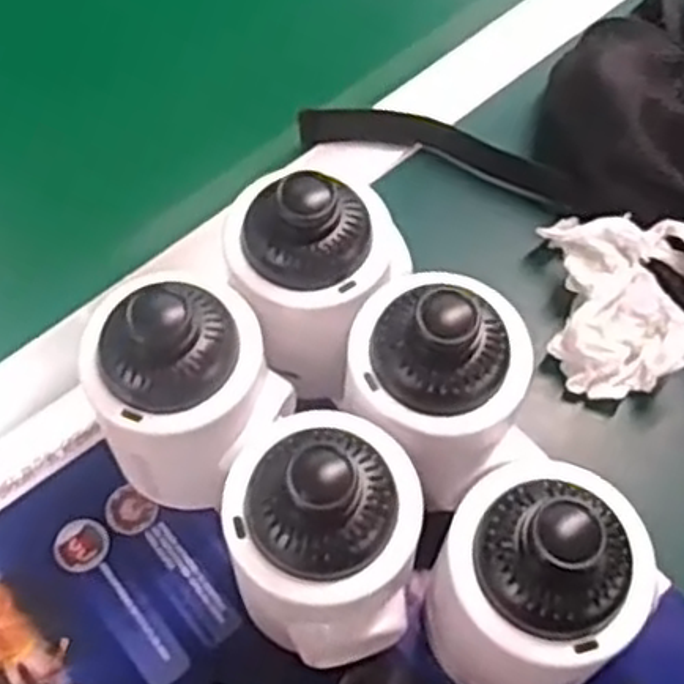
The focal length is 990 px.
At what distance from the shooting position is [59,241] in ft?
2.548

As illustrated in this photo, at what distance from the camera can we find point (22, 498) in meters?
0.474

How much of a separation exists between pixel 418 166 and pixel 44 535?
0.283 metres

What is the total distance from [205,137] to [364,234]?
42.9 cm

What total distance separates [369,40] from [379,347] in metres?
0.509

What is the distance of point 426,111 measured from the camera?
586mm

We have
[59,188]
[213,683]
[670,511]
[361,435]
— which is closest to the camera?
[361,435]

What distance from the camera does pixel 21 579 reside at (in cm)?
45.3

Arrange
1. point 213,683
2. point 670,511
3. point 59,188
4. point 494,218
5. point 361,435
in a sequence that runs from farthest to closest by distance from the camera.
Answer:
point 59,188 → point 494,218 → point 670,511 → point 213,683 → point 361,435

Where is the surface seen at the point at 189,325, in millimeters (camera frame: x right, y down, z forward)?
(-60, -7, 386)

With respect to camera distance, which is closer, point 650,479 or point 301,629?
point 301,629

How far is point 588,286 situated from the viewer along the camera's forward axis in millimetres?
496

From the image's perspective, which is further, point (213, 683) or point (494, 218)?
point (494, 218)

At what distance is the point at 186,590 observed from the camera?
1.494ft

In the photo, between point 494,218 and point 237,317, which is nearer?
point 237,317

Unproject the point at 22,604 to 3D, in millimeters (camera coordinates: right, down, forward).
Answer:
(-142, 116, 448)

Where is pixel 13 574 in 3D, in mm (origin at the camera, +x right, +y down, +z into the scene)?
(-149, 105, 454)

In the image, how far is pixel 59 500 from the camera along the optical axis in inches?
18.56

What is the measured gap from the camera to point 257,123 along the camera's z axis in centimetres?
83.0

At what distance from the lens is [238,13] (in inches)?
31.38

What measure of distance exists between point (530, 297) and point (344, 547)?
0.716ft

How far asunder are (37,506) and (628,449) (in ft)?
0.941

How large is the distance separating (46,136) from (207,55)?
14.9 cm
